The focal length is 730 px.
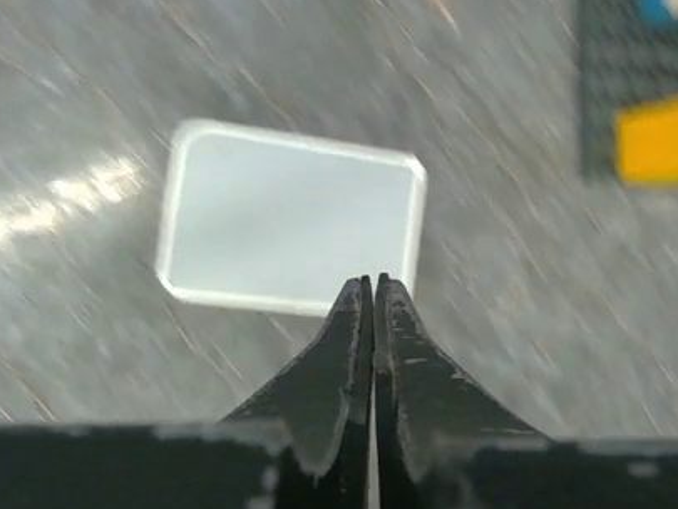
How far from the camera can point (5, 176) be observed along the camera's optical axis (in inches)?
11.50

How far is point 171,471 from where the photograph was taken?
34 millimetres

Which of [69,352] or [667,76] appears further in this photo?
[667,76]

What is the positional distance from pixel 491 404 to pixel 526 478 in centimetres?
5.7

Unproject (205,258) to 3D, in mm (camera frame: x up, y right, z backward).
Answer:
(-1, -52, -290)

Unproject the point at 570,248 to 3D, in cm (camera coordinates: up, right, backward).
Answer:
(0.3, 11.6, -35.6)

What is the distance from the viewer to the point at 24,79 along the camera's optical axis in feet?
0.958

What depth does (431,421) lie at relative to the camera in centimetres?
8.1

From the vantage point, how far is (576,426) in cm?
36.1

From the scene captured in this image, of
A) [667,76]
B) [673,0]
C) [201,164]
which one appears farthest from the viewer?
[667,76]

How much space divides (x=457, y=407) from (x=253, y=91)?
0.251 m

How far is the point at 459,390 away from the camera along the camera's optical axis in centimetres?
9.1

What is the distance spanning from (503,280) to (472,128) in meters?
0.075

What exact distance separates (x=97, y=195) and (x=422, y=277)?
0.479 feet

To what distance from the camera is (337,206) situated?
0.303 m

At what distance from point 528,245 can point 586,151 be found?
0.056 meters

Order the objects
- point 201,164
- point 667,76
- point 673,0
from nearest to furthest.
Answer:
point 201,164 → point 673,0 → point 667,76

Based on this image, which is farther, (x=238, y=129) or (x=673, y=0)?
(x=673, y=0)

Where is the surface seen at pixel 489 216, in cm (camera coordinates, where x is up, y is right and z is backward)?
(1.8, 7.3, -34.4)

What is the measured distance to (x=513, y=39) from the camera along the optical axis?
1.129ft

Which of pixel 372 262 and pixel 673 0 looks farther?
pixel 673 0

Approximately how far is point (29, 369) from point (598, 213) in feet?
0.883

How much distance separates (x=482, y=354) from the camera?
0.346m
